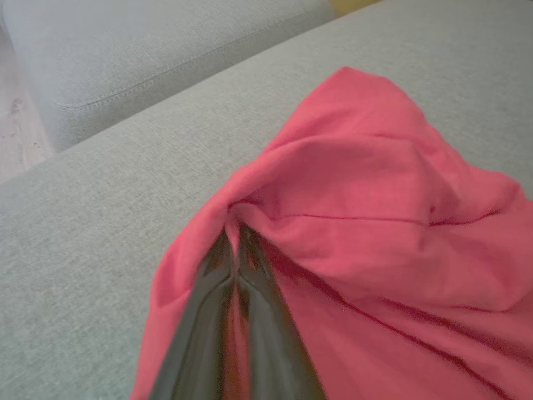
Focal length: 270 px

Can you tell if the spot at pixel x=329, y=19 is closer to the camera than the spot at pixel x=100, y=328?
nope
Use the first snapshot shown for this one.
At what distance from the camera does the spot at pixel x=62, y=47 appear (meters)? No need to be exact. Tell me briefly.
About 0.42 metres.
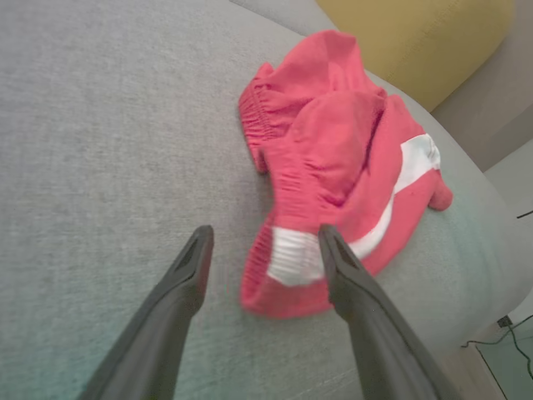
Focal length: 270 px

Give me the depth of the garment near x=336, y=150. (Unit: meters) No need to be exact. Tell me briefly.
The garment near x=336, y=150 sits about 0.16 metres away.
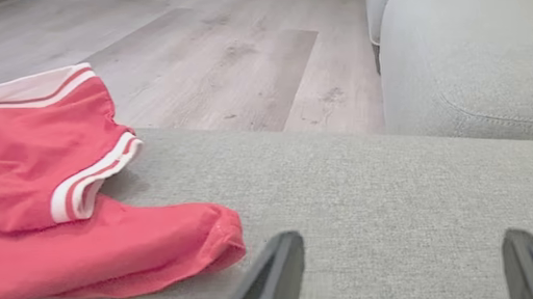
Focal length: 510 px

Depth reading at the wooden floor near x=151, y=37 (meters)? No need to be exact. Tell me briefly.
It's 2.24 metres away.
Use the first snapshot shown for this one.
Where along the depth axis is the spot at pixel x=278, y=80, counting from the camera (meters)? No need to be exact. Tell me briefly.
Approximately 0.25 metres.
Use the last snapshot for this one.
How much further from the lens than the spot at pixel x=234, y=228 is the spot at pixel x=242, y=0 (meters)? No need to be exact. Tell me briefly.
2.81 metres behind.
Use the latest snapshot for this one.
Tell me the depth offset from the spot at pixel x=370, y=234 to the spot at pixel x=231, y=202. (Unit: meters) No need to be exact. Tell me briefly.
0.04 metres, approximately.
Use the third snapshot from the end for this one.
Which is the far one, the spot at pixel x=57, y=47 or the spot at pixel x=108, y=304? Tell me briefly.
The spot at pixel x=57, y=47, it's more distant.
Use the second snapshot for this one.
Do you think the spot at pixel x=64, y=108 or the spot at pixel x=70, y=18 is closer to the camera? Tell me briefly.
The closer one is the spot at pixel x=64, y=108.
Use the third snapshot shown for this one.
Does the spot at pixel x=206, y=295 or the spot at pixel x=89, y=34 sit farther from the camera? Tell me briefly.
That would be the spot at pixel x=89, y=34.
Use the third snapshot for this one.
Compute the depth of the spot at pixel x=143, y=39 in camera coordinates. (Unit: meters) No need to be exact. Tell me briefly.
It's 2.20 metres away.
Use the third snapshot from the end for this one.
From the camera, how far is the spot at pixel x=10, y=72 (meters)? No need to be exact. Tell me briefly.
Looks like 1.21 metres.
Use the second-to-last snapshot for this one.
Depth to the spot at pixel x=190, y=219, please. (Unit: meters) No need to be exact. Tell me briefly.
The spot at pixel x=190, y=219 sits about 0.13 metres away.
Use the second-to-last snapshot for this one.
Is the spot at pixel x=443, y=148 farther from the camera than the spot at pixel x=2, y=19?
yep
